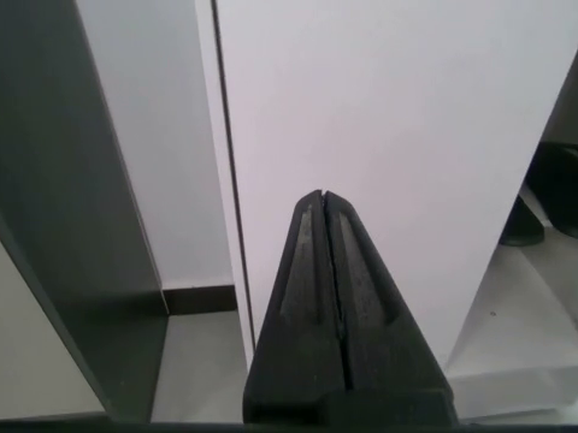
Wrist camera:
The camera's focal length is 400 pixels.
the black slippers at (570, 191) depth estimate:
18.5 inches
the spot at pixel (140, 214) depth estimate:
24.5 inches
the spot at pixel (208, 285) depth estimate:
28.9 inches
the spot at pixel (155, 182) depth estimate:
23.2 inches
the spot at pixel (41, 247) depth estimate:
13.9 inches
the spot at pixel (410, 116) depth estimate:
10.9 inches
